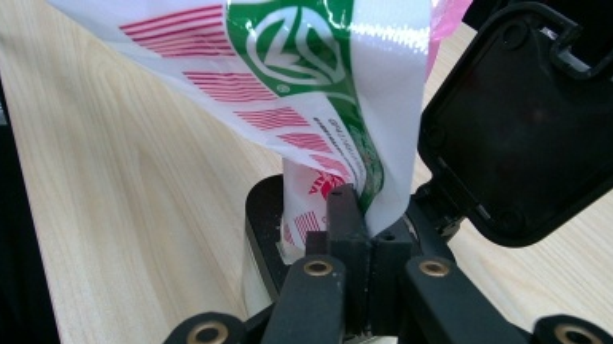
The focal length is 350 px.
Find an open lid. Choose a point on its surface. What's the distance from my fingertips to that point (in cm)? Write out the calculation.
Where the fingertips would meet: at (353, 211), depth ≈ 11.2 cm
Open lid: at (537, 129), depth ≈ 12.2 cm
Ahead = object depth − fingertip depth = 12.2 − 11.2 = 1.0 cm
Right of the fingertips ≈ 6.6 cm
Down from the fingertips ≈ -2.8 cm
Distance = √(ahead² + right² + down²) = √(1.0² + 6.6² + (-2.8)²) = 7.2 cm
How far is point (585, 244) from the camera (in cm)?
28.5
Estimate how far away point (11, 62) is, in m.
0.28
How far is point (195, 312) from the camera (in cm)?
18.5
